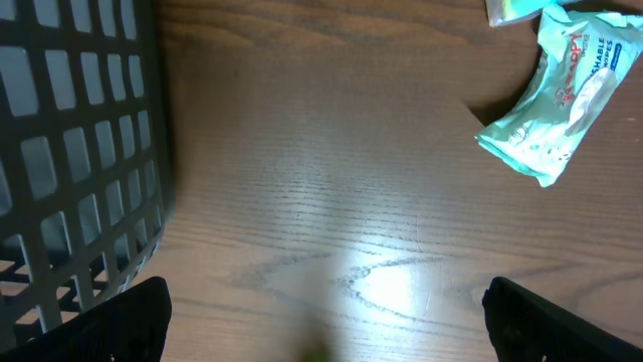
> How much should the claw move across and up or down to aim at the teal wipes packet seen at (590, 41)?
right 163 mm and up 62 mm
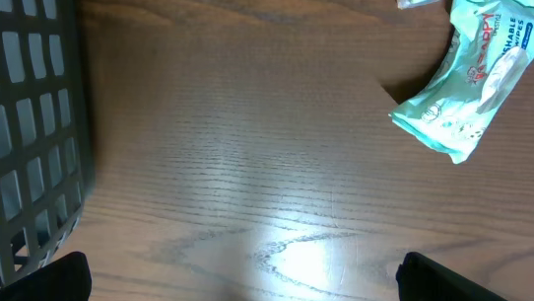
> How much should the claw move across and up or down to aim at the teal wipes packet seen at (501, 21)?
right 163 mm and up 62 mm
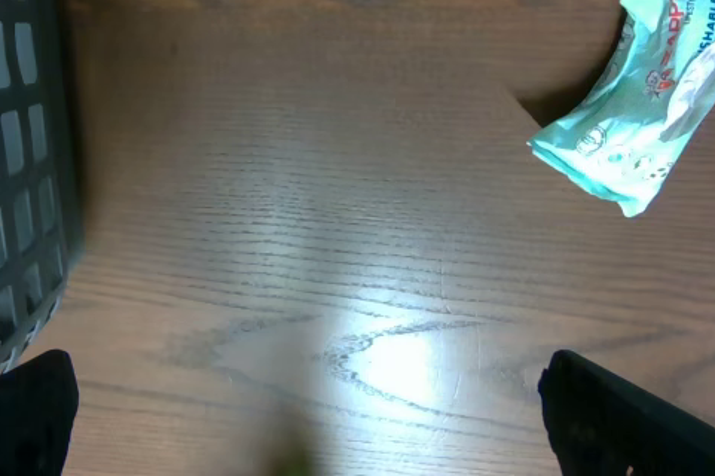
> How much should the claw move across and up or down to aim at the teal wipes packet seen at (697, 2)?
right 163 mm and up 62 mm
